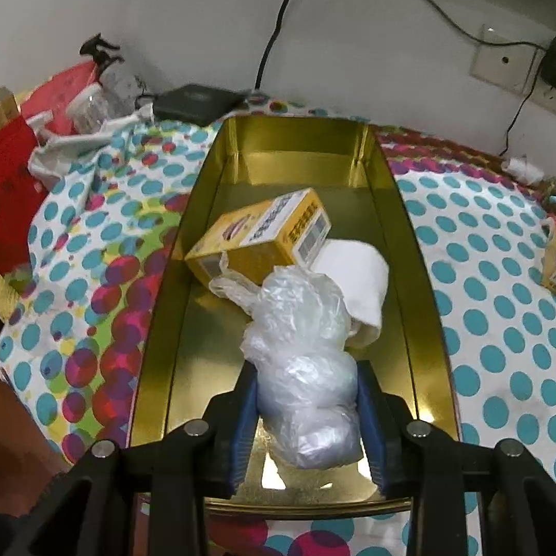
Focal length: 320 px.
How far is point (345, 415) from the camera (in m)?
0.095
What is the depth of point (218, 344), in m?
0.195
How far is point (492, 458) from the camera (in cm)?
6.5
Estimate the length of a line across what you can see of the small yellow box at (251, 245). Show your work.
Physical size ≈ 9.6 cm
Edge pixels: (189, 267), (329, 219)
Size in pixels = √((329 - 189)² + (267 - 219)²) = 148 px
